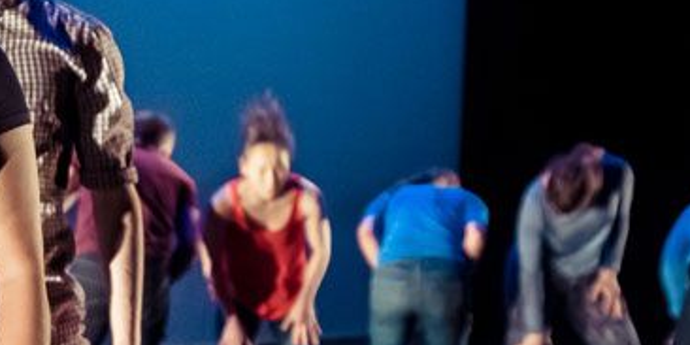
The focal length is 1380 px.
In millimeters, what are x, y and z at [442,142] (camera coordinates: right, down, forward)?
(645, -202, 9241)

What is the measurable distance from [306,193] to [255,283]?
0.36 metres

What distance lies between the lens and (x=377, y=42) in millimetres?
8855

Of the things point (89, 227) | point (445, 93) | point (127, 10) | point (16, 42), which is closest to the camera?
point (16, 42)

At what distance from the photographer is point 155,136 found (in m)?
4.98

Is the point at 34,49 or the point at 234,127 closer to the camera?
the point at 34,49

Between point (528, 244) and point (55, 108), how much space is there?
2850 mm

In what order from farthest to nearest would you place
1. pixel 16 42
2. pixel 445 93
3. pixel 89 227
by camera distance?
1. pixel 445 93
2. pixel 89 227
3. pixel 16 42

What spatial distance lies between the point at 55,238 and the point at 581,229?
296 cm

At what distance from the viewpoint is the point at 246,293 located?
469 cm

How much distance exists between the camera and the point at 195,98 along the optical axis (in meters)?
7.90

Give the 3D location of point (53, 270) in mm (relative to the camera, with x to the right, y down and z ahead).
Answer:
(-427, 144, 1998)

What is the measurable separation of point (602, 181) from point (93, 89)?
2893mm

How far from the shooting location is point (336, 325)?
8.92 metres

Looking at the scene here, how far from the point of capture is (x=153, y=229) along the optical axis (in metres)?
4.69

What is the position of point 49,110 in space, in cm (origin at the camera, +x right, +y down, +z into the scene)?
(-43, -9, 200)

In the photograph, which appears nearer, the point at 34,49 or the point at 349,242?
the point at 34,49

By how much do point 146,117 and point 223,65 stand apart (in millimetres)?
3167

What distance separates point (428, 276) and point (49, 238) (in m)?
2.79

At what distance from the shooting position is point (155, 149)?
4936 mm

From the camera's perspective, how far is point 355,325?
9.04m

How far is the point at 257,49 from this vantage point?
8224 millimetres

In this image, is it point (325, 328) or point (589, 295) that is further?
point (325, 328)
